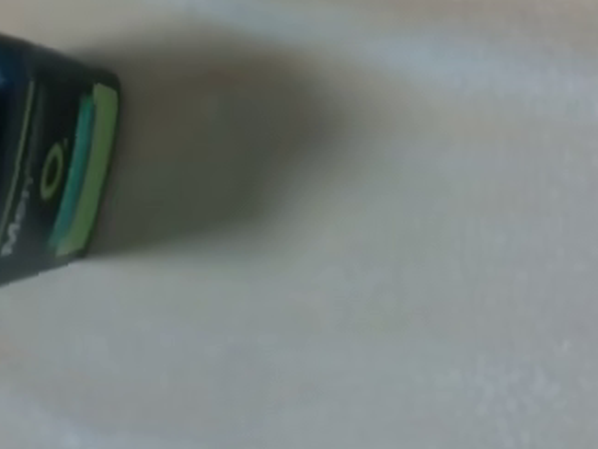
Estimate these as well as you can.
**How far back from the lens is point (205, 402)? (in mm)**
364 millimetres from the camera.

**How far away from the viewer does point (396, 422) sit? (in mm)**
Point (396, 422) sits about 359 millimetres away.

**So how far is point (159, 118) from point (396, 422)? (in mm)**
I'd say 123 millimetres.

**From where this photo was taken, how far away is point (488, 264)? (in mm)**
I'd say 354 millimetres.

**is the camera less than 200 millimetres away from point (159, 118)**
no

